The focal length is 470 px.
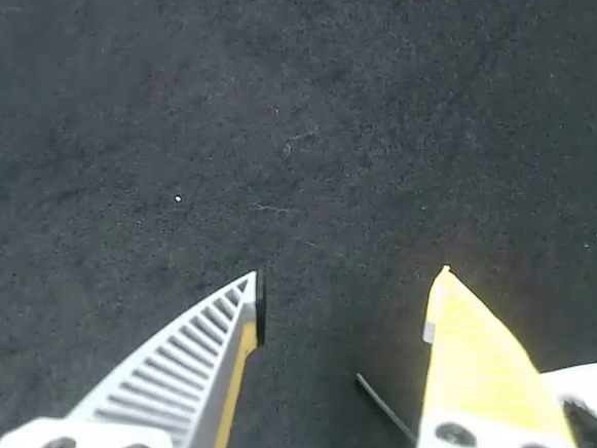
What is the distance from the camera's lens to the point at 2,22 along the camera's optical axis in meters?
0.21

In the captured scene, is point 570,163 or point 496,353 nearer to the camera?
point 496,353

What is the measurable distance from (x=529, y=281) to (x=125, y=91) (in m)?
0.19

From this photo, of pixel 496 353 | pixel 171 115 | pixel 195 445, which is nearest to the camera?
pixel 195 445

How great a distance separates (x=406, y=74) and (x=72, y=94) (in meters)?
0.15

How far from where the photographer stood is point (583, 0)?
0.785ft

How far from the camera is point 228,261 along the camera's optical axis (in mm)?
188

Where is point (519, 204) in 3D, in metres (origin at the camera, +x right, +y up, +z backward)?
(0.094, 0.008, -0.203)

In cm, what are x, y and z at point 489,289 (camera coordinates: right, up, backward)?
(7.7, -2.6, -19.2)

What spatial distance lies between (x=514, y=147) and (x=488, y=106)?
0.02 metres

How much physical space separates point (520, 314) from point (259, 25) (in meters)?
0.17

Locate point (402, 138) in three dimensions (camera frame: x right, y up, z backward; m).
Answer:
(0.046, 0.038, -0.208)

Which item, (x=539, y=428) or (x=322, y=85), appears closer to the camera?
(x=539, y=428)

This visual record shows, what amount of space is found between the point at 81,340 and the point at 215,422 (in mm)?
109

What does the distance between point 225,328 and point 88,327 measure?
0.10 m

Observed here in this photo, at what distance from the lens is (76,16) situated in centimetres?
21.5

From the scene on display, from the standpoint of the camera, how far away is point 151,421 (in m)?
0.08

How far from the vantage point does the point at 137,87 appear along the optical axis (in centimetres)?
20.7

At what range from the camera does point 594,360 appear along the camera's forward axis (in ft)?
0.61

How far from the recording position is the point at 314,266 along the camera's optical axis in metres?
0.19

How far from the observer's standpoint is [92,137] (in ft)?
0.65

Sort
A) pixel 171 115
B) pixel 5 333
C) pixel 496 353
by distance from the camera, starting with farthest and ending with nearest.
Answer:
pixel 171 115 → pixel 5 333 → pixel 496 353

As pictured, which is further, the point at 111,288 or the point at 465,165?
the point at 465,165
